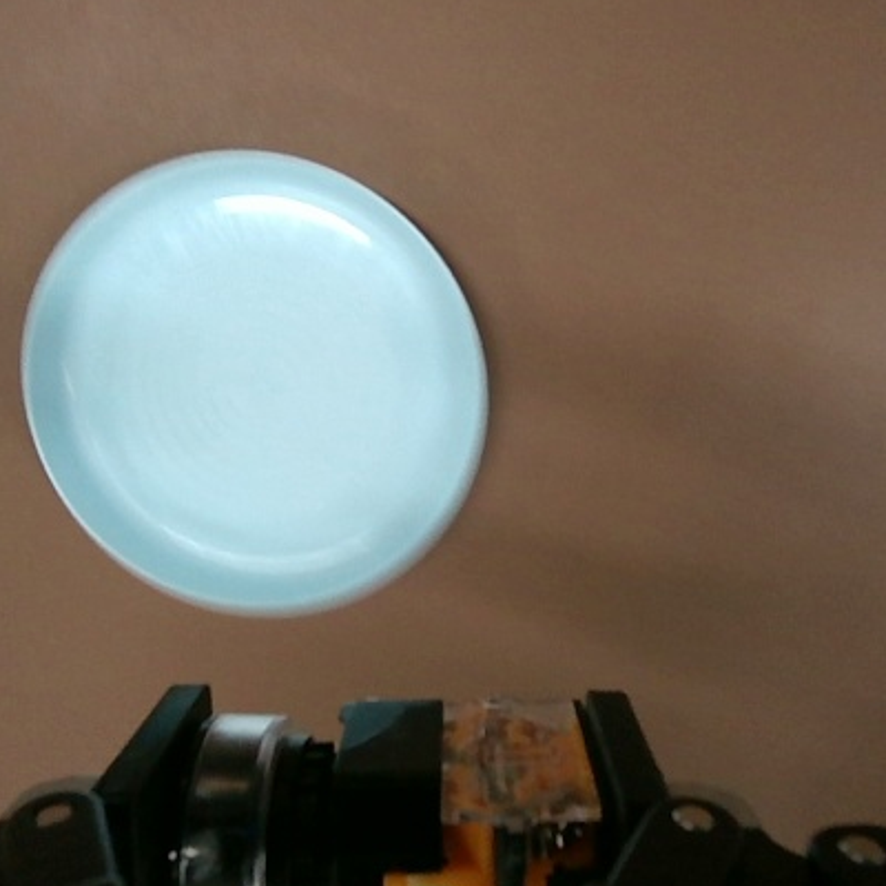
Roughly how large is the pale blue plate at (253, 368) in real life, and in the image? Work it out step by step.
Actual size ~ 19.1 cm
Edges: (85, 213), (425, 553)
Size in the image = sqrt((425 - 85)**2 + (553 - 213)**2) = 481 px
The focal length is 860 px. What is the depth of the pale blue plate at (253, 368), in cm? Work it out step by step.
Depth = focal length * actual size / size in the image = 860 * 19.1 / 481 = 34.1 cm
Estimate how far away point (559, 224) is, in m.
0.343
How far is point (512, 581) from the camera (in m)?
0.376
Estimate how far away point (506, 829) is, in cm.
12.1
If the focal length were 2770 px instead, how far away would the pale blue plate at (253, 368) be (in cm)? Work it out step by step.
Depth = focal length * actual size / size in the image = 2770 * 19.1 / 481 = 110.0 cm
